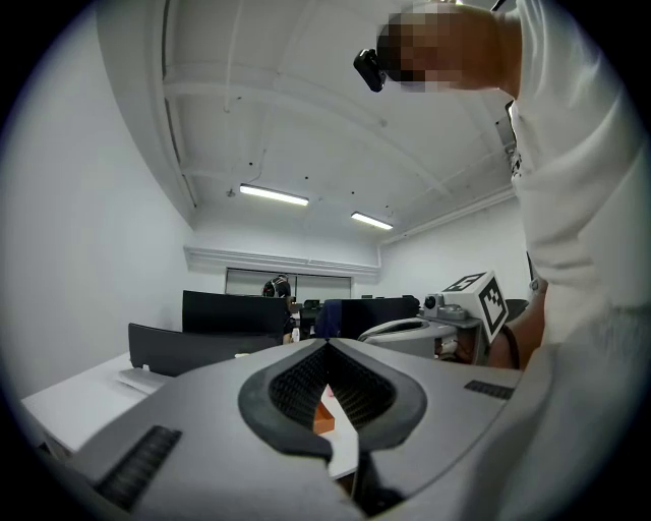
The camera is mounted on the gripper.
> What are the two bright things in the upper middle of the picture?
They are long ceiling lights that are switched on.
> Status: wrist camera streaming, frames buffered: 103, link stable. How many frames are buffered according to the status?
103 frames
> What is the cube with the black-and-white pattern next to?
The patterned cube is next to the arm of the person in white.
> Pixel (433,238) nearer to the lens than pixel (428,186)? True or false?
false
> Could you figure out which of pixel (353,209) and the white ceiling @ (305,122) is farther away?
pixel (353,209)
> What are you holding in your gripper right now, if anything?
Nothing that I can see.
